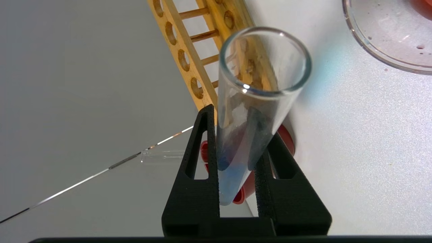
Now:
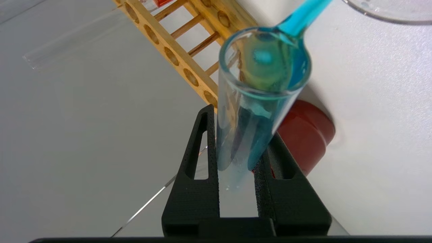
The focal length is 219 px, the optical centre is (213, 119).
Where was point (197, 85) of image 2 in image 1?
[187, 70]
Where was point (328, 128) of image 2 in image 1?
[290, 146]
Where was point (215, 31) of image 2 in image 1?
[215, 29]
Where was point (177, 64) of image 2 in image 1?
[174, 43]
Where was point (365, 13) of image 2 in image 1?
[362, 47]
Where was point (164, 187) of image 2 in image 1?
[110, 167]
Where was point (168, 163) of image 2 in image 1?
[122, 144]
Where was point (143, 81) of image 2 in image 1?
[122, 54]
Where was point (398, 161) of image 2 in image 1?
[338, 191]
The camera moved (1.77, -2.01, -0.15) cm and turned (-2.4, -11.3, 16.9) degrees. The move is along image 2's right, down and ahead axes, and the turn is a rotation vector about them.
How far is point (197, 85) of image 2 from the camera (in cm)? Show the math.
In image 1: (187, 70)
Lens distortion: small
Corrected for the turn = (187, 70) rotated by (2.4, 11.3, -16.9) degrees = (215, 64)
Shift in y = 64 - 85 = -21 px
Pixels from centre = 64 - 119 = -55 px
Depth = (focal length * move down - pixels from centre * move ahead) / shift = (219 * (-2.01) - (-55) * (-0.15)) / (-21) = (-440.19 - 8.25) / (-21) = -448.44 / (-21) = 21.4 cm
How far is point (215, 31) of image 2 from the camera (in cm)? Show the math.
In image 1: (215, 29)
Lens distortion: small
Corrected for the turn = (215, 29) rotated by (2.4, 11.3, -16.9) degrees = (230, 14)
Shift in y = 14 - 31 = -17 px
Pixels from centre = 14 - 119 = -105 px
Depth = (focal length * move down - pixels from centre * move ahead) / shift = (219 * (-2.01) - (-105) * (-0.15)) / (-17) = (-440.19 - 15.75) / (-17) = -455.94 / (-17) = 26.8 cm
